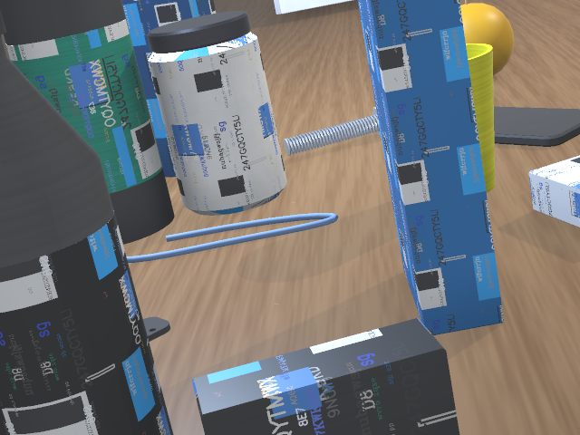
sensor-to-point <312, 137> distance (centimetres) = 84.9
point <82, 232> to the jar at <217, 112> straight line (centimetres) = 39.0
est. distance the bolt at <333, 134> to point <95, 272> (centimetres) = 53.6
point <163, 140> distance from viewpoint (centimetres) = 86.8
